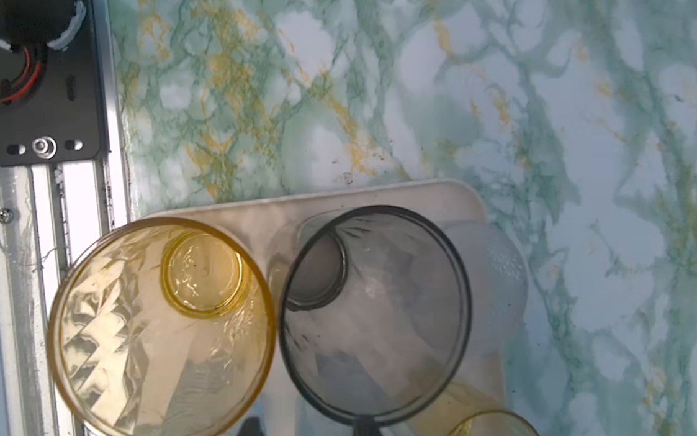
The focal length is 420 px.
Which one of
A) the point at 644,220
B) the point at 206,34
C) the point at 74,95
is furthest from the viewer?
the point at 644,220

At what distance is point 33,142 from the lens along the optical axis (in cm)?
24.8

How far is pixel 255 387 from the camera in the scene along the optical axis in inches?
6.37

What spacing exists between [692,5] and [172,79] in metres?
0.432

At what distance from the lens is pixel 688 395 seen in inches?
15.43

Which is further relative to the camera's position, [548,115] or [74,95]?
[548,115]

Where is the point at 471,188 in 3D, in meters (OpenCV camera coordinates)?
(0.090, -0.021, 0.322)

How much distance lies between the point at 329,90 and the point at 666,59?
289 mm

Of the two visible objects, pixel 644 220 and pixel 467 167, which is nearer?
pixel 467 167

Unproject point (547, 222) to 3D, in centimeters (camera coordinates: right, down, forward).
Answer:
(15.7, 0.2, 35.5)

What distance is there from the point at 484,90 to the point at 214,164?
0.703 ft

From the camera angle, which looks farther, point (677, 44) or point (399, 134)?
point (677, 44)

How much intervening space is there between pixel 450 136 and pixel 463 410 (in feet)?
0.596

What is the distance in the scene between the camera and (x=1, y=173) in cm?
25.4

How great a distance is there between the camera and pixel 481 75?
0.337 meters

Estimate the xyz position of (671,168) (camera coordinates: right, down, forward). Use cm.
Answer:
(26.9, -4.0, 38.1)

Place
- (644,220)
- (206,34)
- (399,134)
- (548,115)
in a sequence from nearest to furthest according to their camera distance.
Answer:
(206,34) → (399,134) → (548,115) → (644,220)

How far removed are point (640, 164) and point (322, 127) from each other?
269 millimetres

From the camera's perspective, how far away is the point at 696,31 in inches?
15.05

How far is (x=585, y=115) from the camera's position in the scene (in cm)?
36.0

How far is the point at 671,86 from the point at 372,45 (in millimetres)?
260

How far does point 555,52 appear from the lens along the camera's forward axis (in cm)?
35.1

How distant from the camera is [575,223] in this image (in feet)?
1.184
